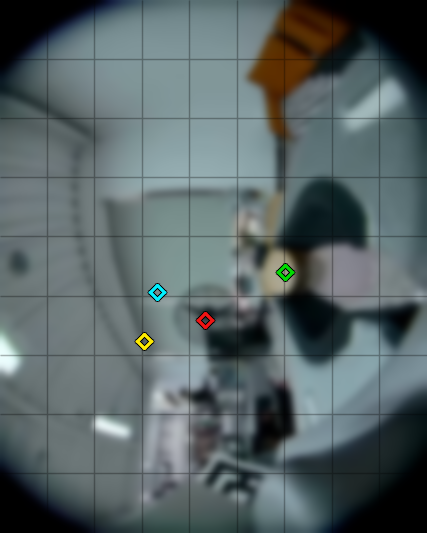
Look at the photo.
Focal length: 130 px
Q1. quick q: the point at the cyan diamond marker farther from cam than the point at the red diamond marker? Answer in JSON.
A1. {"value": true}

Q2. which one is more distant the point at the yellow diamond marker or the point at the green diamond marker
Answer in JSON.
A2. {"value": "point at the yellow diamond marker"}

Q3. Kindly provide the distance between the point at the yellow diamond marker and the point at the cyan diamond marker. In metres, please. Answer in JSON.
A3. {"value_m": 1.45}

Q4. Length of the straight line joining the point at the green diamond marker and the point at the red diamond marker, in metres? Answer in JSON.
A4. {"value_m": 1.42}

